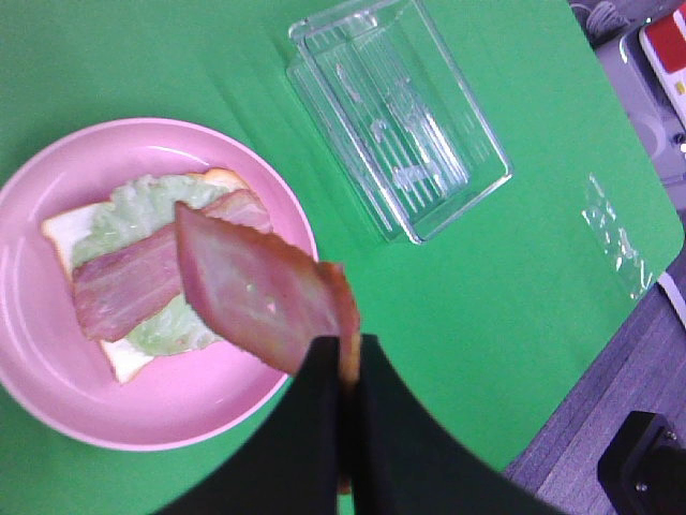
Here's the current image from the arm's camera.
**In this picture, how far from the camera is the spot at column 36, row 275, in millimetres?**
About 324 mm

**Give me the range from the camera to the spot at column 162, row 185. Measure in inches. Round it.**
About 14 in

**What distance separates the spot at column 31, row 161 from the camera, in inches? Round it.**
About 12 in

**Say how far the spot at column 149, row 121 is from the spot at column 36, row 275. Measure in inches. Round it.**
About 5 in

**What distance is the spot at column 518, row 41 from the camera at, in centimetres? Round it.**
About 59 cm

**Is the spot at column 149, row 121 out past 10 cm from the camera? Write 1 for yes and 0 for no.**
1

